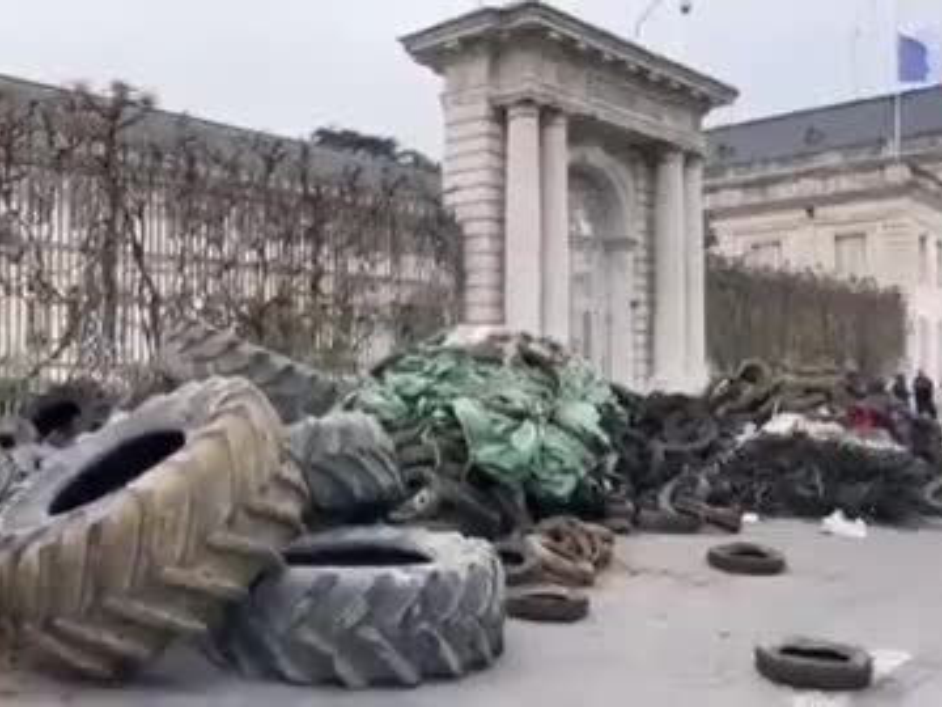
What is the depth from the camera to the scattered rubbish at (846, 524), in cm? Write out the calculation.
Edges: (820, 520), (868, 533)
True size across the line of sight ≈ 33.7 cm
Size in the image = √((868 - 820)² + (533 - 520)²) = 50 px
Focal length ≈ 1290 px
Depth = focal length × true size / size in the image = 1290 × 33.7 / 50 = 869.5 cm
